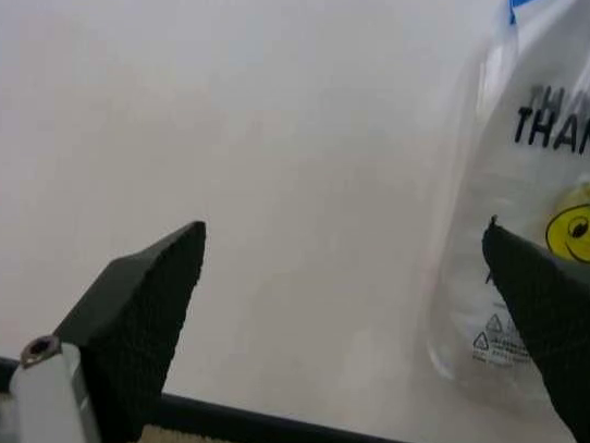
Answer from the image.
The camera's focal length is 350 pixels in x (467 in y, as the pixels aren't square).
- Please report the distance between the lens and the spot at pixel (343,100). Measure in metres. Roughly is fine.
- around 0.41 metres
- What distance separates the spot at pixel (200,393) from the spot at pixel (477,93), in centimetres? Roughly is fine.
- around 50 centimetres
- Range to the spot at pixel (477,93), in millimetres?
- around 395 millimetres
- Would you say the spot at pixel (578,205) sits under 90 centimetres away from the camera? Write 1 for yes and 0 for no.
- 1
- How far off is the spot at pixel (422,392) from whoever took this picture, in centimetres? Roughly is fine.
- around 51 centimetres
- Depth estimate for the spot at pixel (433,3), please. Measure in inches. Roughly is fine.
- around 15 inches
